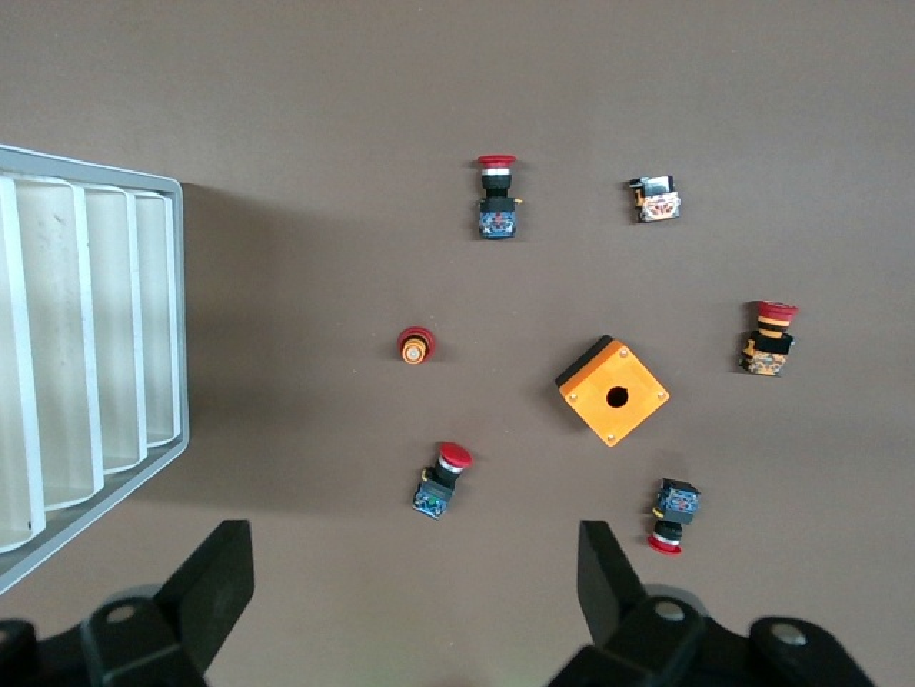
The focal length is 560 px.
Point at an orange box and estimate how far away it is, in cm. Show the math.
Location: (608, 387)
Endpoints: (580, 417), (641, 363)
Apparent size = √((641 − 580)² + (417 − 363)²) = 81 px
Actual size ≈ 7.8 cm
Distance = focal length × actual size ÷ apparent size = 560 × 7.8 ÷ 81 = 53.9 cm
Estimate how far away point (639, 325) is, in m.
0.587
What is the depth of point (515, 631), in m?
0.664
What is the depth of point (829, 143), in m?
0.550
